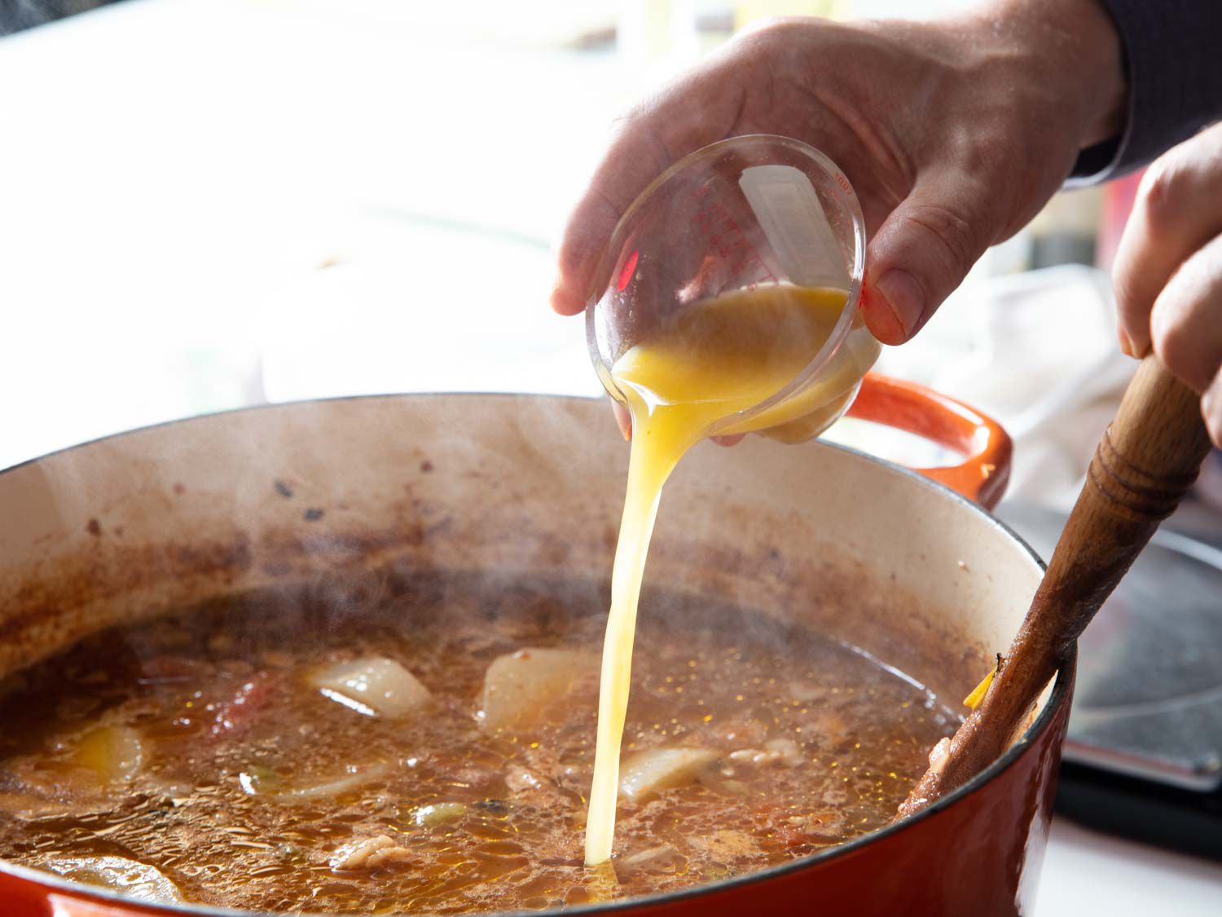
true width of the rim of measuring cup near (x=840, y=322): 76 mm
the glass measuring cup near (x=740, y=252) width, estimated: 74 mm
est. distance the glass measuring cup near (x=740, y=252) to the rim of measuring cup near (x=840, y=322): 62 mm
